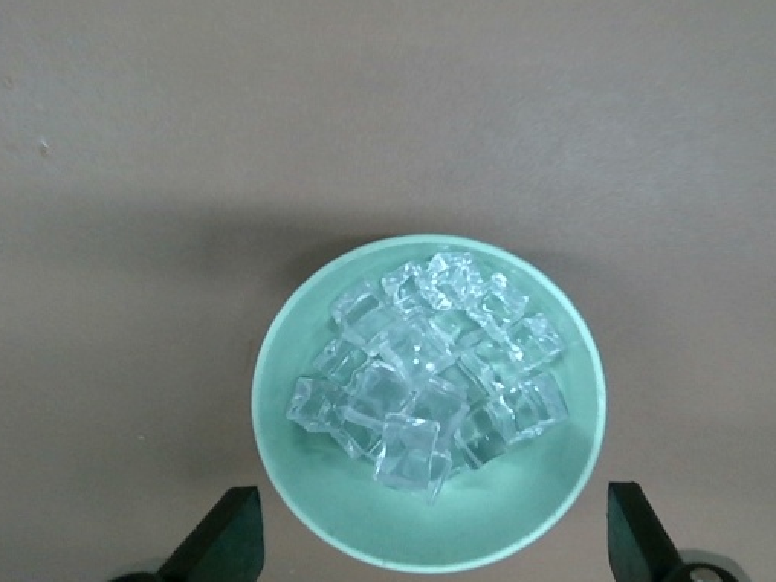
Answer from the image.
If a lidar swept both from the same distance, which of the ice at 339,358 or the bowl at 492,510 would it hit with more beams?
the bowl
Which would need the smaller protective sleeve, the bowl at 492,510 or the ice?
the ice
